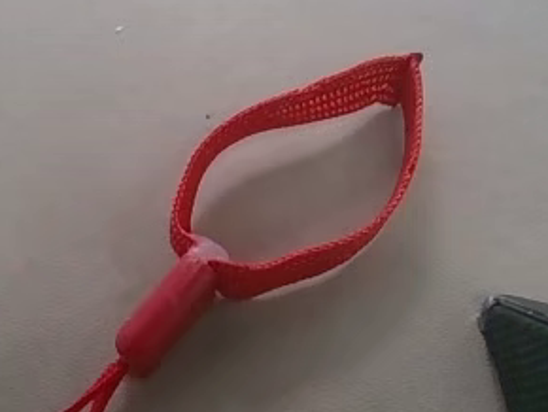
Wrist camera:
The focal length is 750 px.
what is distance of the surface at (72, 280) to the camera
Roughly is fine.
Depth: 11 centimetres.

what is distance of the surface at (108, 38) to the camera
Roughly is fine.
Depth: 14 centimetres.

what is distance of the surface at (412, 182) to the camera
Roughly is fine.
Depth: 12 centimetres.

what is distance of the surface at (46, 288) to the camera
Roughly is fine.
Depth: 11 centimetres.

